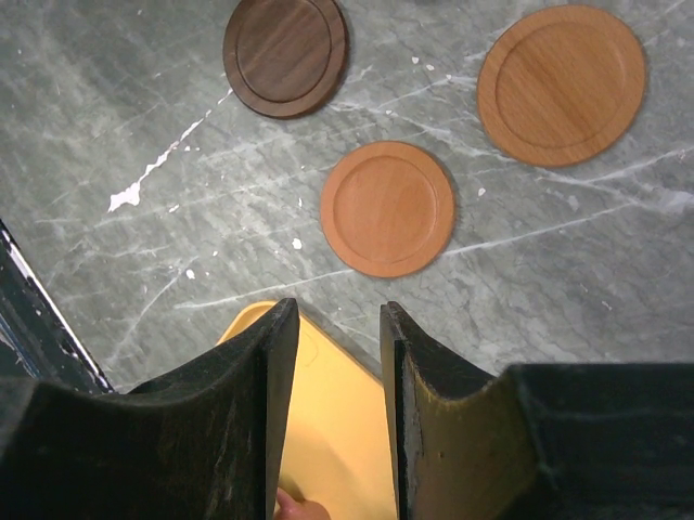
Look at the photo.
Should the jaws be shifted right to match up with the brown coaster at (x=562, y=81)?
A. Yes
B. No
A. Yes
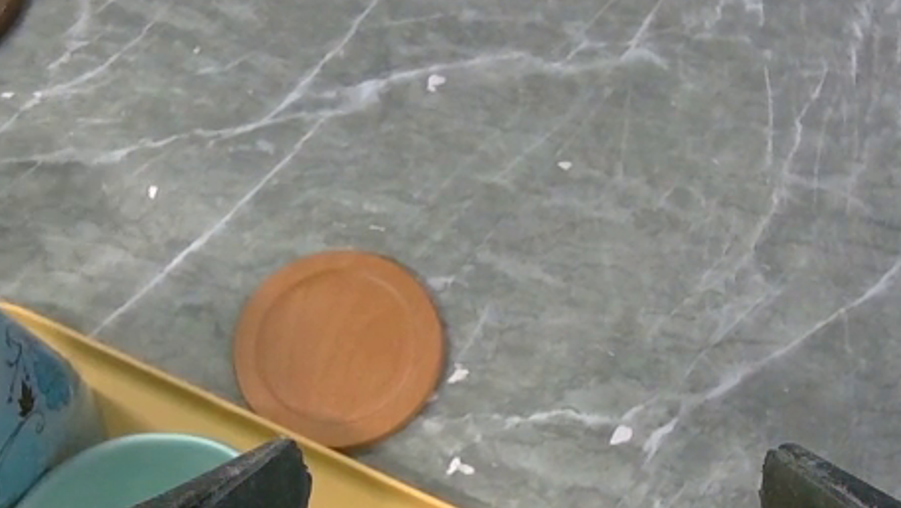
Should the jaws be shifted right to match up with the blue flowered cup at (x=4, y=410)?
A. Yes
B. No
B. No
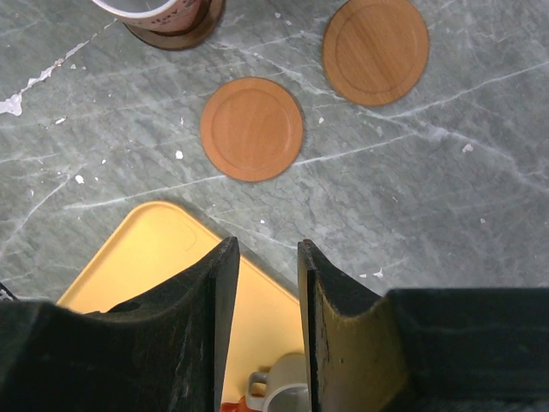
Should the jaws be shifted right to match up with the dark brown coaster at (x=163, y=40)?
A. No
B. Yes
A. No
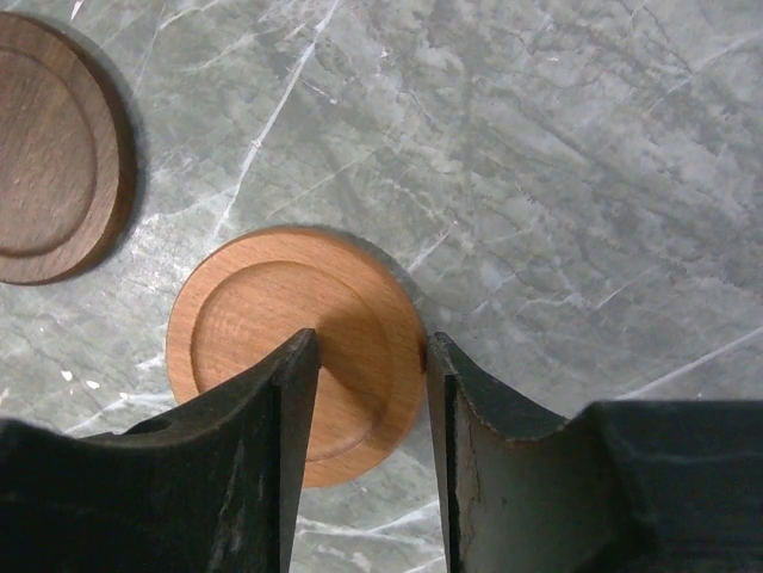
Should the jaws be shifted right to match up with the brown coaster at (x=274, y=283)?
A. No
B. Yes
A. No
